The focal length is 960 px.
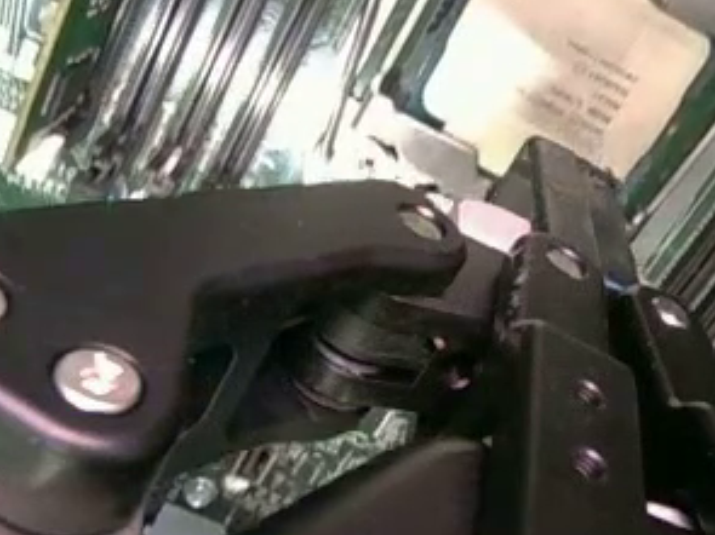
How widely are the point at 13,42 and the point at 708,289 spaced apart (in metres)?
0.149

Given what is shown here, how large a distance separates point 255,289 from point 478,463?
0.087ft

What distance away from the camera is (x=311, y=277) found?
0.322 ft

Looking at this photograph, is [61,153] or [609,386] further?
[61,153]

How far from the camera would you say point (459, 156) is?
0.186 metres

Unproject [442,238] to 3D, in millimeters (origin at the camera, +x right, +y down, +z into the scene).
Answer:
(10, -4, 115)

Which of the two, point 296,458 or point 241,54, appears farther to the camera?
point 296,458

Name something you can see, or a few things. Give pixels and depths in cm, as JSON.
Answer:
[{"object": "cpu", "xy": [568, 54], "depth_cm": 17.3}]

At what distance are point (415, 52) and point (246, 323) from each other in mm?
100

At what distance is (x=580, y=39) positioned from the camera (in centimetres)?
17.1

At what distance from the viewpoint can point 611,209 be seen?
0.149m

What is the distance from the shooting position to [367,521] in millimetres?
75

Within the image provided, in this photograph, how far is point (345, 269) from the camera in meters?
0.102

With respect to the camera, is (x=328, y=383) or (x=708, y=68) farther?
(x=708, y=68)

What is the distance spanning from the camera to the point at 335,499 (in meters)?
0.077

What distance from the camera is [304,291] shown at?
0.099 meters

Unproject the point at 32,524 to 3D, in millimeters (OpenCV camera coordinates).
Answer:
(-22, 18, 70)
